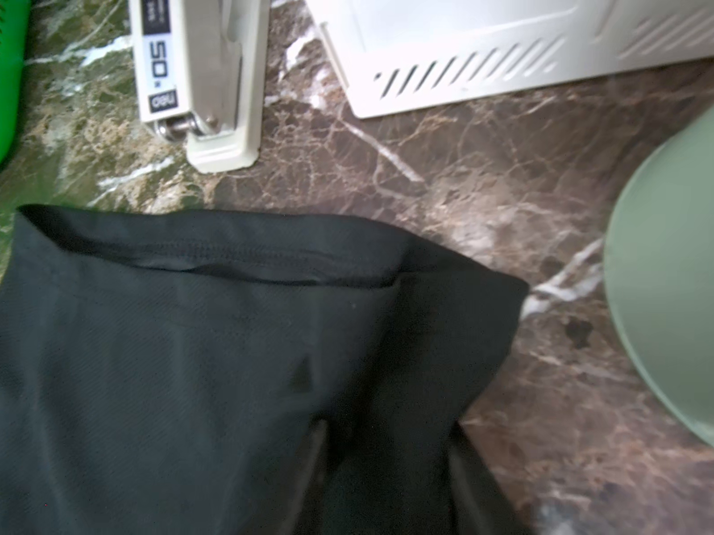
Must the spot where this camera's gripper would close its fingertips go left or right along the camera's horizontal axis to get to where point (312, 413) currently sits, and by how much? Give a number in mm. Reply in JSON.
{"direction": "left", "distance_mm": 22}

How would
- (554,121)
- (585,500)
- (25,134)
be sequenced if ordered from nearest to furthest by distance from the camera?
(585,500), (554,121), (25,134)

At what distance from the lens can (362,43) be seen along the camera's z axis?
94mm

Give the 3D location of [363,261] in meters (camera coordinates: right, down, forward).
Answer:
(0.003, -0.002, 0.112)

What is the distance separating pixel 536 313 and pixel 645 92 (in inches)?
3.21

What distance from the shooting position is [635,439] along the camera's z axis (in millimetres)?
82

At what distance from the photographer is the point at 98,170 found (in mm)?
169

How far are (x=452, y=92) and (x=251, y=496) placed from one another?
0.509ft

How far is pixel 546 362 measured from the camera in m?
0.09

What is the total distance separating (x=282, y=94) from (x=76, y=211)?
0.12m

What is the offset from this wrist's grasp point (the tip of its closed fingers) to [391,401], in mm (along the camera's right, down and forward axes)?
(5, -8, 7)

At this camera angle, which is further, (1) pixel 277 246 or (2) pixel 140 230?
(2) pixel 140 230

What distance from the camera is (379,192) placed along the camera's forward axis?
0.12 metres

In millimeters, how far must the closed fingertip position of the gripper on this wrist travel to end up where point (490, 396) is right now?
38

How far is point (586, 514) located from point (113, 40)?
30.2 cm

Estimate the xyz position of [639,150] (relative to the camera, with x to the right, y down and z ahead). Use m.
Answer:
(0.095, -0.037, 0.094)

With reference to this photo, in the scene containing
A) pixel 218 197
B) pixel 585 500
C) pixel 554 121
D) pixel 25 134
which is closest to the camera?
pixel 585 500

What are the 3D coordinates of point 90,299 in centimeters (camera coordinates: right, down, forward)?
(-12.1, 1.4, 14.5)

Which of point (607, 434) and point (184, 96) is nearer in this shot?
point (607, 434)

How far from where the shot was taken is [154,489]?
0.12 metres

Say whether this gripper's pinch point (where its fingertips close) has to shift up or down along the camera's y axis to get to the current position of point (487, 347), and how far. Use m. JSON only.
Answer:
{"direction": "up", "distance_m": 0.026}

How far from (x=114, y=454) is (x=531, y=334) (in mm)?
165

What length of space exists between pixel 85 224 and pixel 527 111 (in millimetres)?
206

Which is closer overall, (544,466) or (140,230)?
(544,466)

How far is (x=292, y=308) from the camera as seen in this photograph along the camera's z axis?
117 mm

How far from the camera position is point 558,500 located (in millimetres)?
85

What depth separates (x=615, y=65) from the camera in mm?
97
